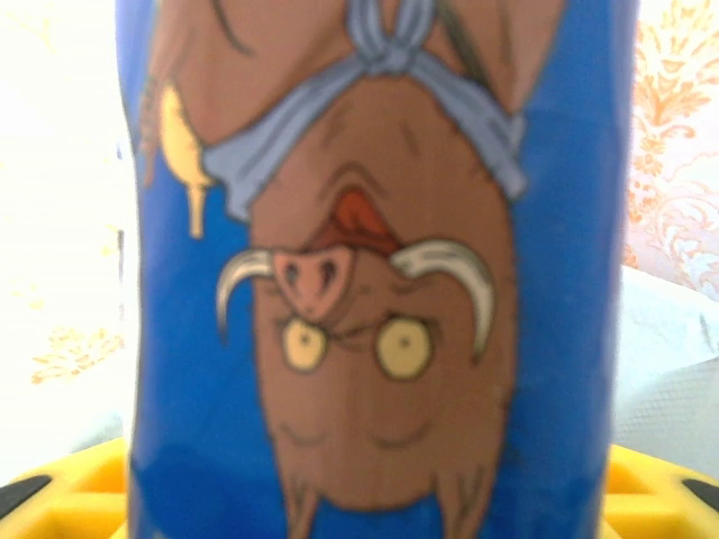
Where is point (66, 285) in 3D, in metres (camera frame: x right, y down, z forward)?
(-0.168, 0.011, 0.246)

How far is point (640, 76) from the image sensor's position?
19.5 centimetres

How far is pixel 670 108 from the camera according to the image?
190 mm

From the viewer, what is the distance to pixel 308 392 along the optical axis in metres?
0.05

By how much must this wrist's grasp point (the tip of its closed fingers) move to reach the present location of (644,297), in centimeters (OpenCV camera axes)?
(10.7, -2.3, 7.4)

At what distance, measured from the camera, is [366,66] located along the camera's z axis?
4.6cm

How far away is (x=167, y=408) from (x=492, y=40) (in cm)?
5.5

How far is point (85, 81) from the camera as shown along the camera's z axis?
8.07 inches

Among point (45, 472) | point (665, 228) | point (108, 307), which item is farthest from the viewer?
point (108, 307)

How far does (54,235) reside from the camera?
9.07 inches

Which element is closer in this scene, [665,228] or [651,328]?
[651,328]

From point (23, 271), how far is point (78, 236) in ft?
0.11

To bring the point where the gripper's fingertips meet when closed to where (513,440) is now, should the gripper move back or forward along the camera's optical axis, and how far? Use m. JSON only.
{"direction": "back", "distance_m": 0.044}

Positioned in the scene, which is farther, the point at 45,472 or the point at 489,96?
the point at 45,472

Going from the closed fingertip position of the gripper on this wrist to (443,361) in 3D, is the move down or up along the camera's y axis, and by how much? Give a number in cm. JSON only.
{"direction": "up", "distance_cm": 2.5}

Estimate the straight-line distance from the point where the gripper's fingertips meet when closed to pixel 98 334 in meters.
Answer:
0.24

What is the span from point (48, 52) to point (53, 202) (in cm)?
7.2

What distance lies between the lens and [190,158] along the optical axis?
0.157 ft

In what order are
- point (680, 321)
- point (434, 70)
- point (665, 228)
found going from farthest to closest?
point (665, 228)
point (680, 321)
point (434, 70)

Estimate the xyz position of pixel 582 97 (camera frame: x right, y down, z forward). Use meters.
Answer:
(0.025, -0.019, 0.050)

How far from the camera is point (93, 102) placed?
0.21m

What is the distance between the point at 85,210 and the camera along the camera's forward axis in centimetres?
23.2

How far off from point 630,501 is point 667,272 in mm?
205

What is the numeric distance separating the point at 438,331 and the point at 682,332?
0.508ft

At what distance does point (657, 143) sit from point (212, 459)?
9.04 inches

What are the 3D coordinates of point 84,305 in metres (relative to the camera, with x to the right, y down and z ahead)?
(-0.164, 0.024, 0.256)

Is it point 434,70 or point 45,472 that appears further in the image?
point 45,472
